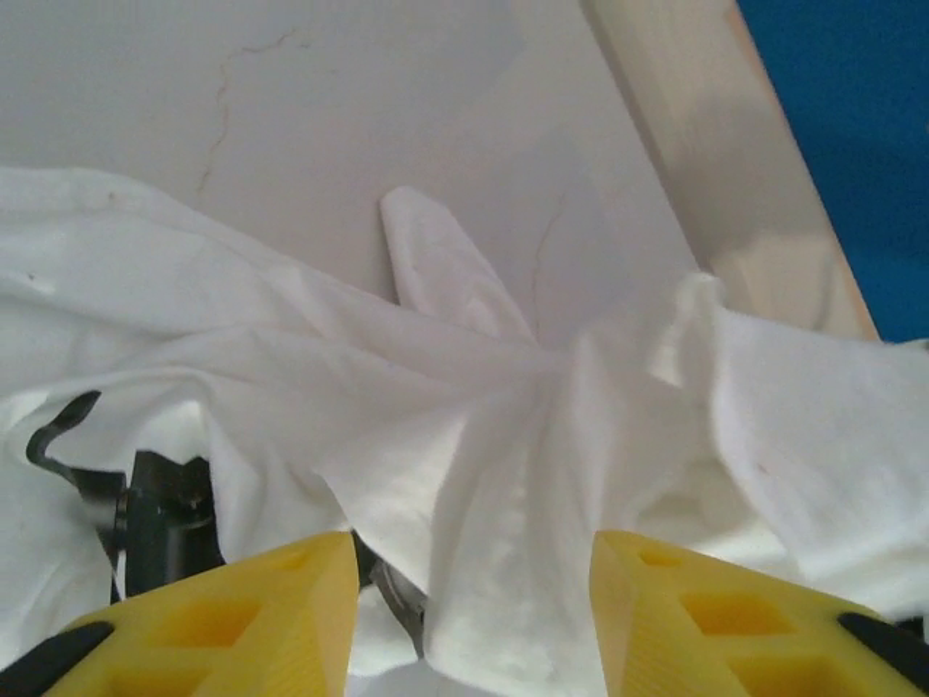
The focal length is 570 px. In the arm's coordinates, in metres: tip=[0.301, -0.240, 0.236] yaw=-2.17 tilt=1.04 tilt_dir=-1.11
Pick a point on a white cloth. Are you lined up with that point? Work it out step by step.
White cloth: at (475, 450)
Where the gripper would land if lowered vertically: (167, 579)
Gap right in the image ~ 0.074 m
Gap up in the image ~ 0.044 m
Image right, in the arm's axes = (cos(yaw), sin(yaw)) = (cos(-2.17), sin(-2.17)) = (-0.564, -0.826)
Image up, in the arm's axes = (-sin(yaw), cos(yaw)) = (0.826, -0.564)
Move = gap right * image right + gap up * image up = 0.074 * (-0.564, -0.826) + 0.044 * (0.826, -0.564) = (-0.005, -0.086) m
New position = tip + move = (0.301, -0.240) + (-0.005, -0.086) = (0.296, -0.326) m
Length of the move = sqrt((-0.005)**2 + (-0.086)**2) = 0.086 m
Lined up (within 0.02 m)? 0.086 >= 0.02, so no
